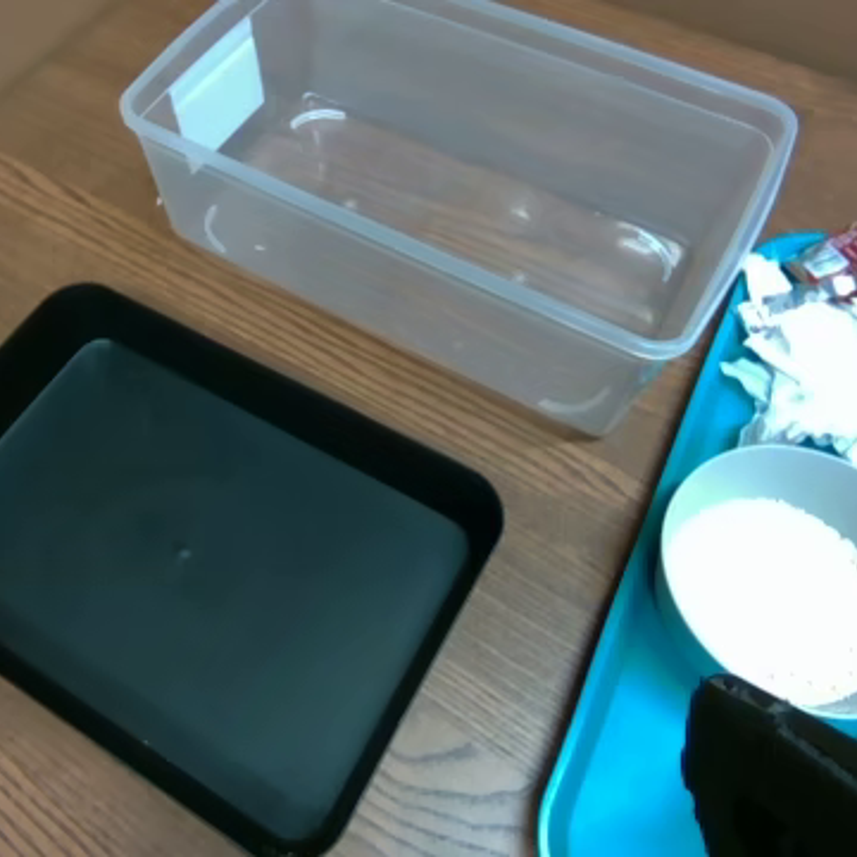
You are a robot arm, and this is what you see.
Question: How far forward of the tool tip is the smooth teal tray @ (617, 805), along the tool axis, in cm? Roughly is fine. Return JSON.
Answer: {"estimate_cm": 15}

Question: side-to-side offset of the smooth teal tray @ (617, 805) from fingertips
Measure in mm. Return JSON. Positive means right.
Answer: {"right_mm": 126}

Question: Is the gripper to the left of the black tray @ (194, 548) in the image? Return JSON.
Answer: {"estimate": false}

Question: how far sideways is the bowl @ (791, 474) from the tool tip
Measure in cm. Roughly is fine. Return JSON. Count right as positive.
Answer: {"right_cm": 22}

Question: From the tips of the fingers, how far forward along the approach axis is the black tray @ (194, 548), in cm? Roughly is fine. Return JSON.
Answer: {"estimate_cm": 25}

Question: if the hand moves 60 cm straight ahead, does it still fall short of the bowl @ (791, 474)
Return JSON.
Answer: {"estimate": false}

